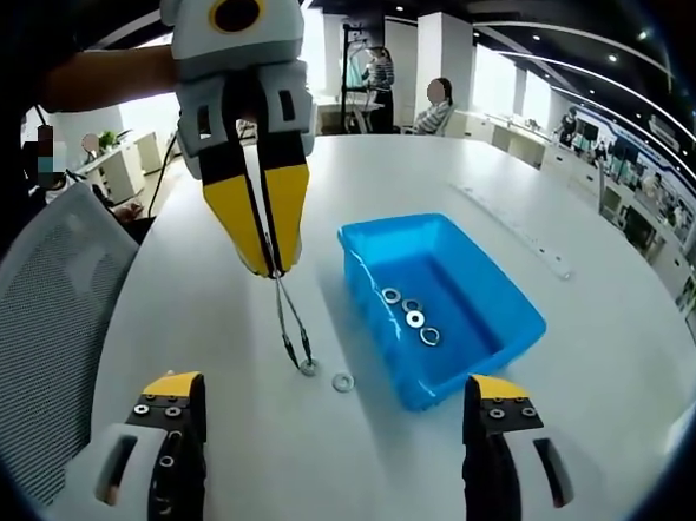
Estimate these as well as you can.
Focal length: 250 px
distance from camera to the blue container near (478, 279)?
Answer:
Estimated at 21.3 cm.
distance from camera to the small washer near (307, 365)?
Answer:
Estimated at 17.6 cm.
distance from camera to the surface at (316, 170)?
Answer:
Estimated at 49.0 cm.
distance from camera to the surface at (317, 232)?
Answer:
Estimated at 31.3 cm.
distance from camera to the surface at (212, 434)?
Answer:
Estimated at 12.4 cm.
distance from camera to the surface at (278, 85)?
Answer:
Estimated at 11.3 cm.
